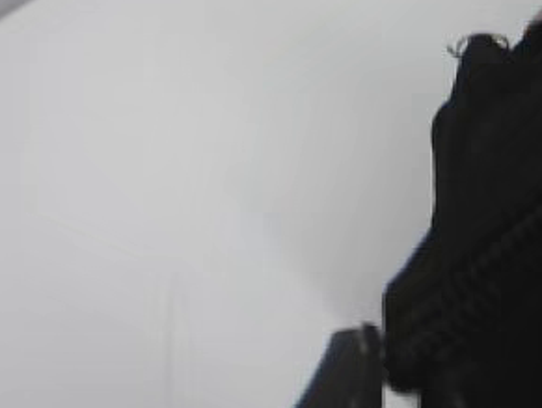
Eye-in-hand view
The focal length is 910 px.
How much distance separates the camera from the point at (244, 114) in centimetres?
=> 40.9
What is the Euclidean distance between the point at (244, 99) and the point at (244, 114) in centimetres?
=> 0.9
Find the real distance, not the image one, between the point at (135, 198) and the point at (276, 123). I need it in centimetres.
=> 6.8
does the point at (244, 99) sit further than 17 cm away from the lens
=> Yes
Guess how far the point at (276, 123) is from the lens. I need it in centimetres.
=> 40.2
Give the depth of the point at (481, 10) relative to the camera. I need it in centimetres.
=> 40.9
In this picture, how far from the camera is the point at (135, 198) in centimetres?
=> 39.1
